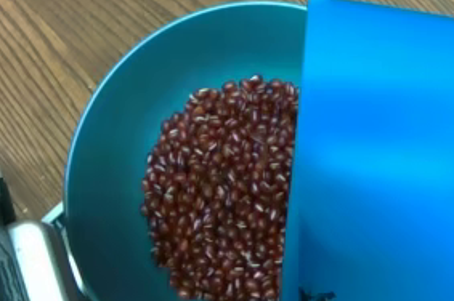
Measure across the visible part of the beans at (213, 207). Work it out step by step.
Actual size ~ 11.5 cm
Endpoints: (204, 300), (227, 83)
Size in pixels = sqrt((227 - 204)**2 + (300 - 83)**2) = 218 px
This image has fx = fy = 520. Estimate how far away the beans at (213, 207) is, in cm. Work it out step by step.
Distance from the camera = focal length * actual size / size in pixels = 520 * 11.5 / 218 = 27.4 cm
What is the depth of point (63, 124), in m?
0.334
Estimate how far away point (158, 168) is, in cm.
27.6
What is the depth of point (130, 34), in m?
0.344
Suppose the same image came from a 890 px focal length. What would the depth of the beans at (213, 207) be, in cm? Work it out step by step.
Distance from the camera = focal length * actual size / size in pixels = 890 * 11.5 / 218 = 46.9 cm
